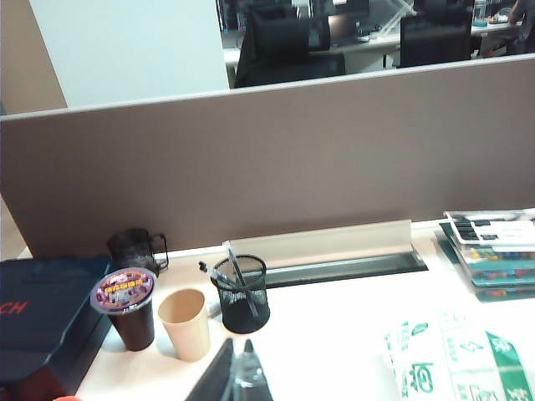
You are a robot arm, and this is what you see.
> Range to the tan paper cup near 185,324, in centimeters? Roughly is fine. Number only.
53
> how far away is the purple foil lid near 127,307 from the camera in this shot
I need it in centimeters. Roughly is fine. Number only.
55
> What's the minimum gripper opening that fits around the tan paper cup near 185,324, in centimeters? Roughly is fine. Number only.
6
